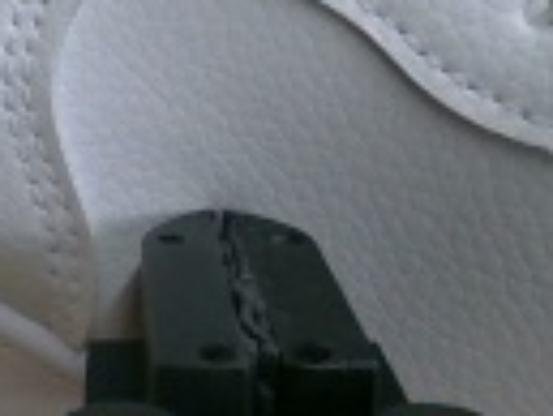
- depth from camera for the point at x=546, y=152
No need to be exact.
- About 10 centimeters
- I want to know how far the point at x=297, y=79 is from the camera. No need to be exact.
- About 10 centimeters
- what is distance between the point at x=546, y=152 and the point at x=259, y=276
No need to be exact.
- About 3 centimeters
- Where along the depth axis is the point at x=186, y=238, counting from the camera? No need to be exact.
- About 10 centimeters
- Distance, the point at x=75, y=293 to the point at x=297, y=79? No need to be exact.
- About 3 centimeters
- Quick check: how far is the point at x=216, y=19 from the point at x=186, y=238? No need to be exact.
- About 2 centimeters
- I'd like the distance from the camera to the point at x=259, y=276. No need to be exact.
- About 9 centimeters
